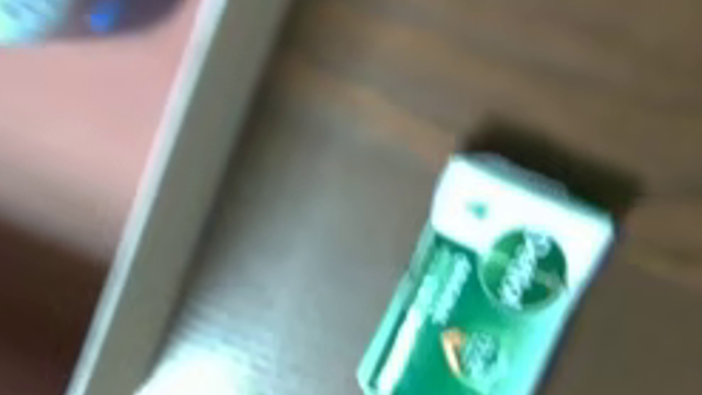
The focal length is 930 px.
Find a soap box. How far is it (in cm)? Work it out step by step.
Location: (484, 296)
Edge pixels: (410, 267), (561, 333)
Size in pixels = sqrt((561 - 410)^2 + (333 - 267)^2) = 165 px
Actual size: about 5.3 cm
Distance = focal length * actual size / size in pixels = 930 * 5.3 / 165 = 29.9 cm
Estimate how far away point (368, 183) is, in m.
0.332
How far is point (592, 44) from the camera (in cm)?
31.3
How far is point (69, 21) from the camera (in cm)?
26.3
